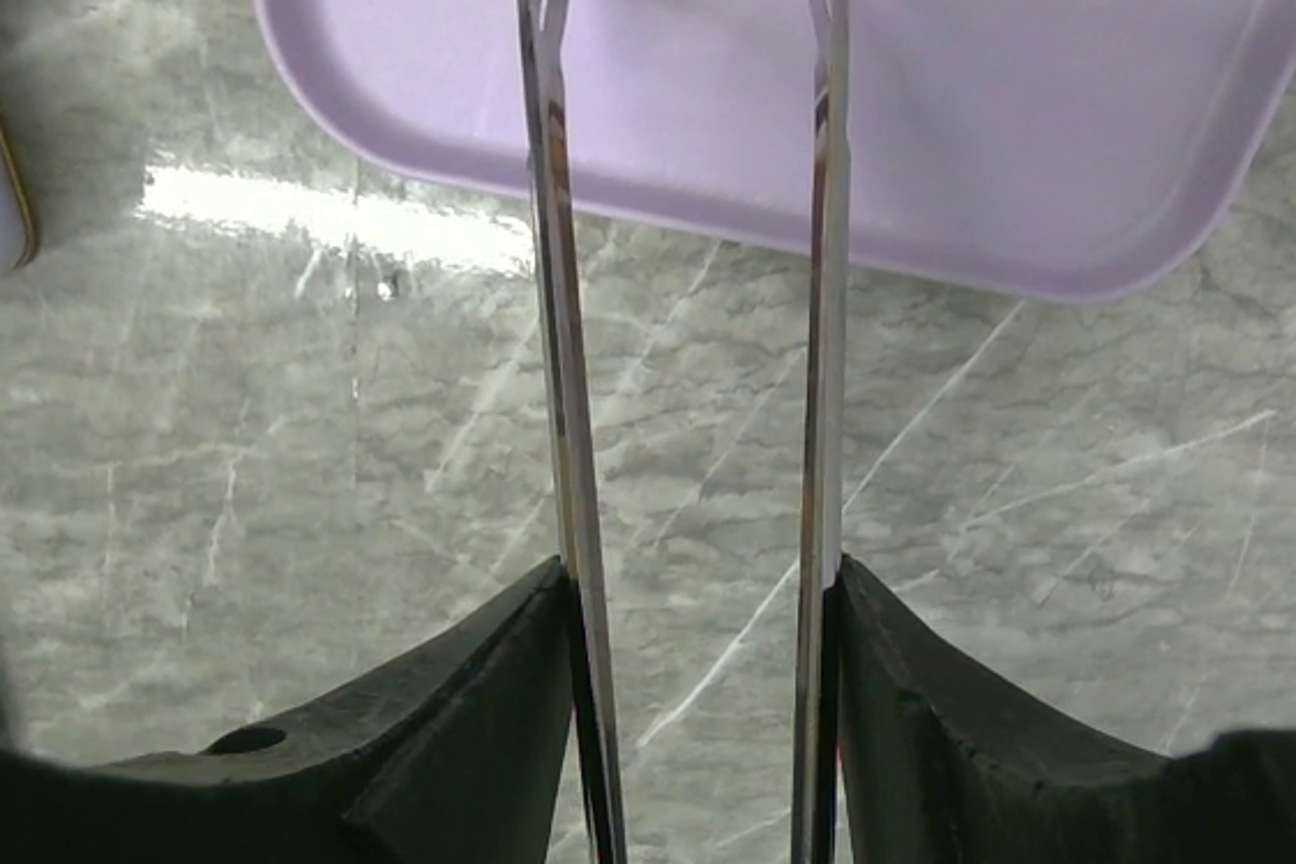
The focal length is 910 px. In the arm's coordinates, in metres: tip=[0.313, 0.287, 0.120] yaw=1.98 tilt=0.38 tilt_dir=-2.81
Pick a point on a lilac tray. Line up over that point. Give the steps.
Lilac tray: pixel (1068, 86)
Going straight down, the gripper lands at: (707, 347)
Error right in the picture: about 0.085 m
Error up in the picture: about 0.065 m
Picture right, in the arm's axes = (cos(yaw), sin(yaw)) = (cos(1.98), sin(1.98)) = (-0.398, 0.917)
Picture up, in the arm's axes = (-sin(yaw), cos(yaw)) = (-0.917, -0.398)
Move = error right * picture right + error up * picture up = 0.085 * (-0.398, 0.917) + 0.065 * (-0.917, -0.398) = (-0.093, 0.052) m
Target = tip + move = (0.313, 0.287) + (-0.093, 0.052) = (0.220, 0.339) m
Distance to move = sqrt((-0.093)^2 + 0.052^2) = 0.107 m
Lined up to begin with (within 0.02 m)? 0.107 >= 0.02, so no
